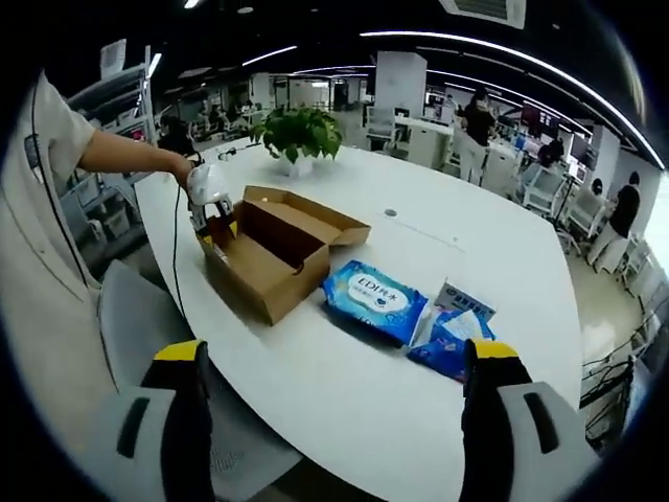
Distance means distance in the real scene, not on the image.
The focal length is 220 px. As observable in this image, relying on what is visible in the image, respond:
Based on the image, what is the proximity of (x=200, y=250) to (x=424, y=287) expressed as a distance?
55.9 cm

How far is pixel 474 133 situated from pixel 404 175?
1.992 m

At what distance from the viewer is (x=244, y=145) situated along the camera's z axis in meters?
1.429

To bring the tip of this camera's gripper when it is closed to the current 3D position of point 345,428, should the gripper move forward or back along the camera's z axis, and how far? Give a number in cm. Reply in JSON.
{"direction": "forward", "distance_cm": 9.9}

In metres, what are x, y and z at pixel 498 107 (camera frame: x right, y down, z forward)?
(4.078, -3.511, 3.531)

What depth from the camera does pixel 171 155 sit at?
1.068 feet

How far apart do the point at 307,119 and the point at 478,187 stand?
830 millimetres

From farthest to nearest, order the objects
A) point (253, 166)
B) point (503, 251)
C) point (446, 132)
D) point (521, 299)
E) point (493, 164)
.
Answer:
point (446, 132), point (493, 164), point (253, 166), point (503, 251), point (521, 299)

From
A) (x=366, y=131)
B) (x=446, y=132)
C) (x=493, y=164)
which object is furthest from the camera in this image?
(x=366, y=131)

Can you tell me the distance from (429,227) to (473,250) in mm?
147

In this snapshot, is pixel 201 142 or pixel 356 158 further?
pixel 201 142

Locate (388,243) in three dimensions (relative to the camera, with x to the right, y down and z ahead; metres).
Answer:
(0.132, -0.010, 0.541)

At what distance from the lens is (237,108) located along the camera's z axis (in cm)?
488.8

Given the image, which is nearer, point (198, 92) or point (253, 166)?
point (253, 166)

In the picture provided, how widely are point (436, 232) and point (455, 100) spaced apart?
20.320 feet

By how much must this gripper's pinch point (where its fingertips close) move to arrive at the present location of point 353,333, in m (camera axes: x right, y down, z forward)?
(0.019, 0.090, 0.224)

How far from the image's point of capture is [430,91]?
14.493 ft

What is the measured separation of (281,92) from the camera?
16.625 feet

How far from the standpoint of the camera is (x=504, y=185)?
2179 millimetres

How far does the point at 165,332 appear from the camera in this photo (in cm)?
30.4

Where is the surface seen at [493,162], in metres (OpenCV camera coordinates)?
(2.017, -1.076, 2.123)

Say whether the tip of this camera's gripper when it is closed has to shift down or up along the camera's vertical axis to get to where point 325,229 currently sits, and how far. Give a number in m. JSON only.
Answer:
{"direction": "up", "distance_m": 0.098}

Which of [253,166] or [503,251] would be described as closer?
[503,251]

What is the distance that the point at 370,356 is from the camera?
0.318 meters

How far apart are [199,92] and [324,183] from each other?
252.79 inches

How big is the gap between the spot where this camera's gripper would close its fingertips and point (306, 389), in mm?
219

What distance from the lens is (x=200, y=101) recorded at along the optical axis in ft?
14.017
